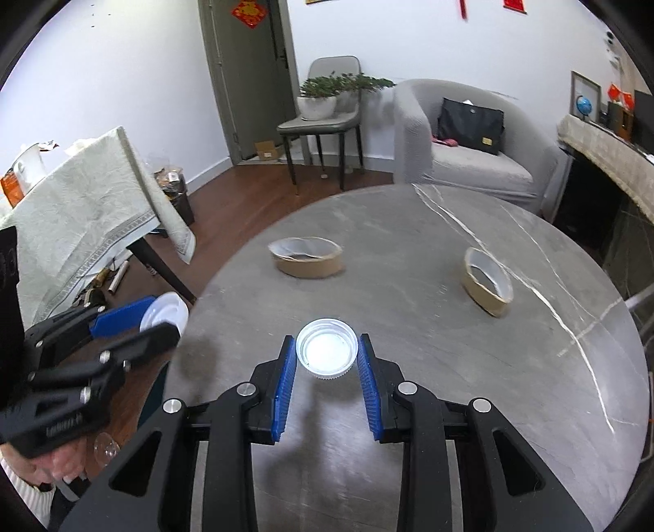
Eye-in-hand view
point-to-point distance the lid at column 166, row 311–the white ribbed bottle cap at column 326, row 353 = 4.2 inches
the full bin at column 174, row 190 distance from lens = 51.0 inches
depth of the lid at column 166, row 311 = 5.5 inches
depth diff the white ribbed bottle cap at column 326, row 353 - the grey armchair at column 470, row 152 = -29.2 inches
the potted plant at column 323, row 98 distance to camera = 42.3 inches
